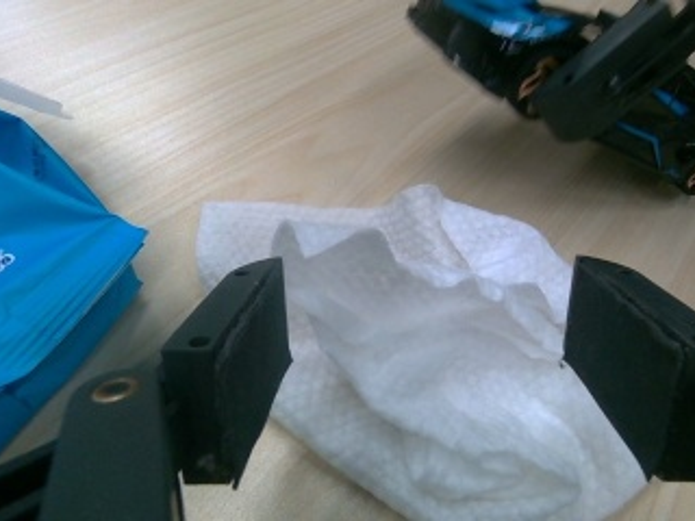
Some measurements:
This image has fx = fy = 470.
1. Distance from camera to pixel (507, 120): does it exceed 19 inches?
no
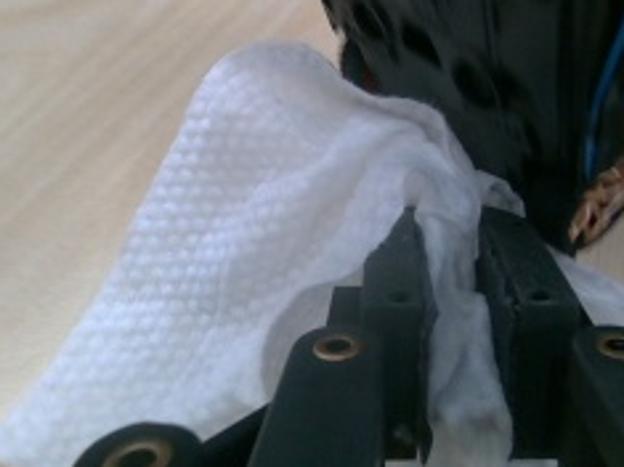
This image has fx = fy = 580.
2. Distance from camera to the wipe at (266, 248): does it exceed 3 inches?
yes
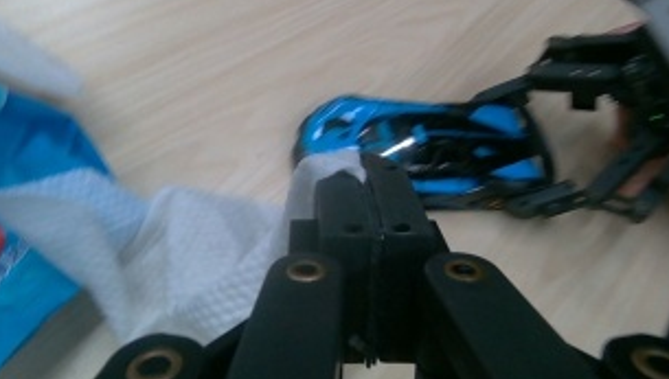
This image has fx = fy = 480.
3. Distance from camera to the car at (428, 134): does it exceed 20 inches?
no
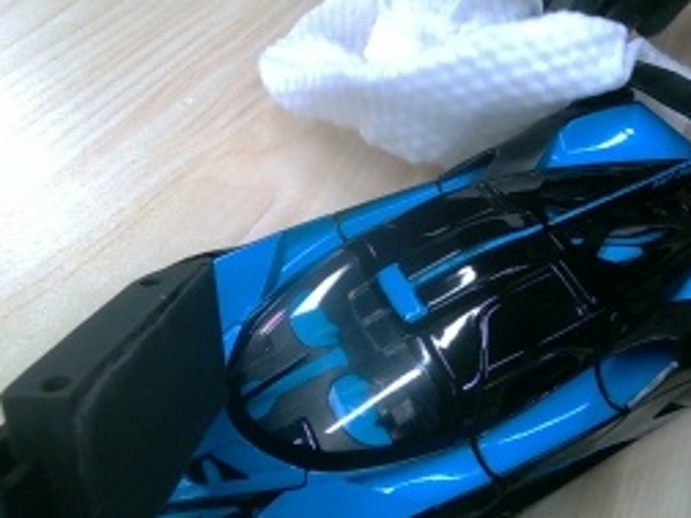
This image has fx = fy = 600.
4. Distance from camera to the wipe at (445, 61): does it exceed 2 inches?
yes
